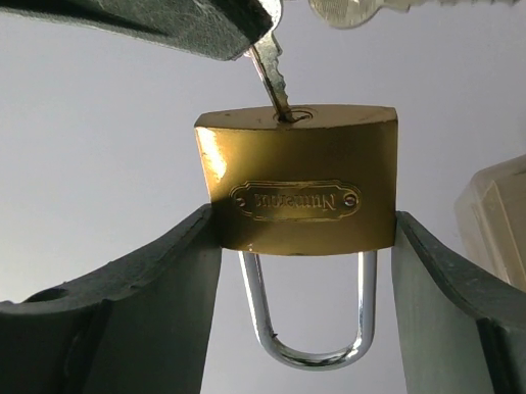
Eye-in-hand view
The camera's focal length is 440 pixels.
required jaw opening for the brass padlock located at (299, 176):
5.6 cm
